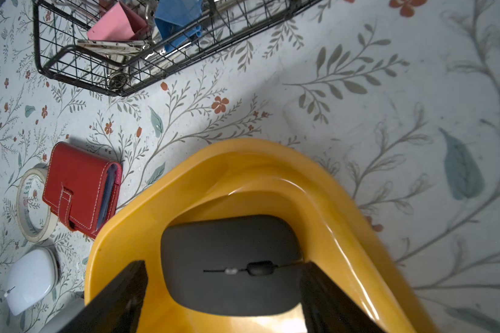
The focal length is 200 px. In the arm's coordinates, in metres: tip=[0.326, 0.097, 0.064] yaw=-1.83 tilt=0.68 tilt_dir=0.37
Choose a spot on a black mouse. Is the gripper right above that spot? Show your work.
Black mouse: pixel (231, 261)
Where the gripper would land: (249, 246)
Error right in the image: about -0.012 m
Error up in the image: about -0.010 m
Image right, in the arm's axes = (cos(yaw), sin(yaw)) = (cos(-1.83), sin(-1.83)) = (-0.256, -0.967)
Image up, in the arm's axes = (-sin(yaw), cos(yaw)) = (0.967, -0.256)
Move = error right * image right + error up * image up = -0.012 * (-0.256, -0.967) + (-0.010) * (0.967, -0.256) = (-0.007, 0.014) m
Goal = tip + move = (0.326, 0.097) + (-0.007, 0.014) = (0.319, 0.111) m
Length of the move = sqrt((-0.007)^2 + 0.014^2) = 0.016 m
Lined up (within 0.02 m)? 0.016 < 0.02, so yes
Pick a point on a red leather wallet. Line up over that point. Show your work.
Red leather wallet: pixel (84, 177)
Where the gripper would land: (249, 246)
Error right in the image: about -0.177 m
Error up in the image: about 0.036 m
Image right, in the arm's axes = (cos(yaw), sin(yaw)) = (cos(-1.83), sin(-1.83)) = (-0.256, -0.967)
Image up, in the arm's axes = (-sin(yaw), cos(yaw)) = (0.967, -0.256)
Move = error right * image right + error up * image up = -0.177 * (-0.256, -0.967) + 0.036 * (0.967, -0.256) = (0.080, 0.162) m
Goal = tip + move = (0.326, 0.097) + (0.080, 0.162) = (0.406, 0.259) m
Length of the move = sqrt(0.080^2 + 0.162^2) = 0.181 m
Lined up to begin with (within 0.02 m)? 0.181 >= 0.02, so no
